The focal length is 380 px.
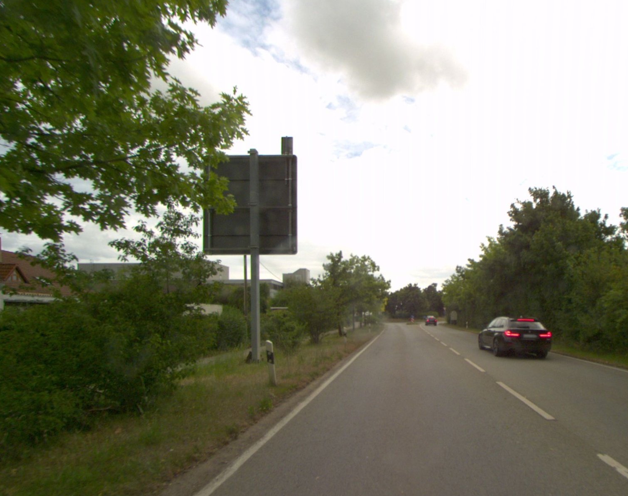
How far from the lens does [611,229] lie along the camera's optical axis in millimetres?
17733

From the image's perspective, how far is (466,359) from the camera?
1159 cm

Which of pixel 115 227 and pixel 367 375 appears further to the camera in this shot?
pixel 367 375

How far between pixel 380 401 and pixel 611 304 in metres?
9.54

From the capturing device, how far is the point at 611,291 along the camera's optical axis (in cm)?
1205

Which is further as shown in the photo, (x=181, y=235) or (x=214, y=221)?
(x=181, y=235)

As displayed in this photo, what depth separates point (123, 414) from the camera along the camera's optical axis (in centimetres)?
605

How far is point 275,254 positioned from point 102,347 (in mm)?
9074

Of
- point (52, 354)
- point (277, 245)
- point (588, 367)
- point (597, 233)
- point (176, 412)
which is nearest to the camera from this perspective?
point (52, 354)

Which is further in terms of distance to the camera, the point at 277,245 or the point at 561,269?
the point at 561,269

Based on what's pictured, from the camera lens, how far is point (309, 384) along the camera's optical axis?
8785 millimetres

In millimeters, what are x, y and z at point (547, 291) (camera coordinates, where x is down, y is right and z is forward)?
(2105, 12636, 18355)

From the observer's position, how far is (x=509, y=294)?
24.6 meters

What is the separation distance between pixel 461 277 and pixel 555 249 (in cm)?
3492

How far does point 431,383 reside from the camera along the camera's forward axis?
26.4ft

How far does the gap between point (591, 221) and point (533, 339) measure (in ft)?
30.7

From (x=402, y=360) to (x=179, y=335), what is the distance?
860 centimetres

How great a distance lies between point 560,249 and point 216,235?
13993 millimetres

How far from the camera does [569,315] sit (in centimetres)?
1459

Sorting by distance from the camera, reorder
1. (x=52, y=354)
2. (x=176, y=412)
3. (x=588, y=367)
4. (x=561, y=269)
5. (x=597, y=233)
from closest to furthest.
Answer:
1. (x=52, y=354)
2. (x=176, y=412)
3. (x=588, y=367)
4. (x=561, y=269)
5. (x=597, y=233)

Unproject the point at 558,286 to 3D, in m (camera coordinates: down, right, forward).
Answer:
(1.65, 11.78, 16.35)

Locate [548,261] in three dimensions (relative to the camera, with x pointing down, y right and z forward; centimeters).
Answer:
(48, 1155, 1696)

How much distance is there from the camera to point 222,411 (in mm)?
6593
